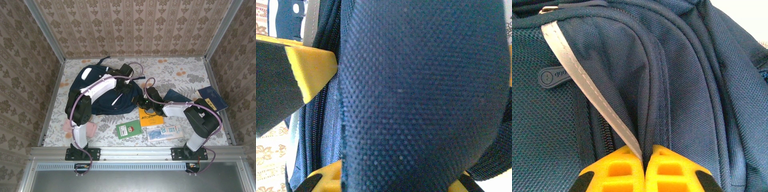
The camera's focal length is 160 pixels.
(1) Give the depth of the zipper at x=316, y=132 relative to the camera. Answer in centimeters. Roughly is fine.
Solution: approx. 13 centimetres
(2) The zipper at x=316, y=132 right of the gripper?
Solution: no
